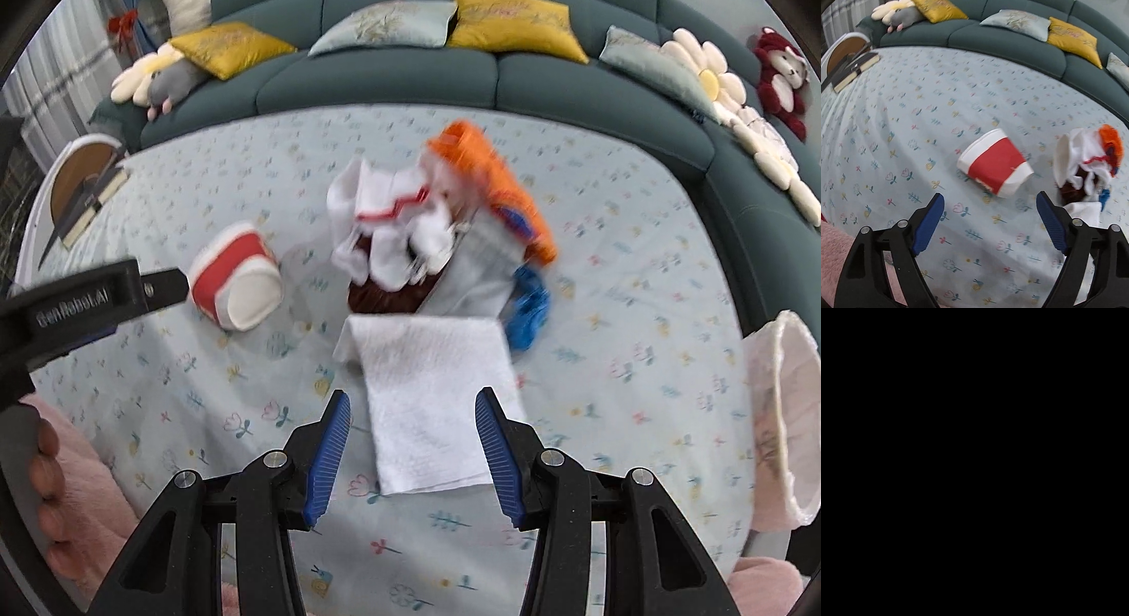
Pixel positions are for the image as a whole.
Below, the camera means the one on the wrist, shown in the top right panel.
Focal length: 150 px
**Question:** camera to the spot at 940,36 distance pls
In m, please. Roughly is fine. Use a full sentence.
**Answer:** The spot at 940,36 appears at a camera distance of 0.67 m.

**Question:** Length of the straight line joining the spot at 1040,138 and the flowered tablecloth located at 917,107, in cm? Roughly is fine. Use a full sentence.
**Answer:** In the real scene, the spot at 1040,138 and the flowered tablecloth located at 917,107 are separated by 25 cm, point to point.

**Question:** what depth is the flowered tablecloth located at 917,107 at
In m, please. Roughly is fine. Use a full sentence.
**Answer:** The distance between the lens and the flowered tablecloth located at 917,107 is 0.27 m.

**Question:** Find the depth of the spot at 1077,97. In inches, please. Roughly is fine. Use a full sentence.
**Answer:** Seen from the camera, the spot at 1077,97 lies at a depth of 13 in.

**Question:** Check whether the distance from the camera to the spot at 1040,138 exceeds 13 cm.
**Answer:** Yep.

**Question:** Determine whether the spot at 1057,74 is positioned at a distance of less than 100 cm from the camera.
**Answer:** Yep.

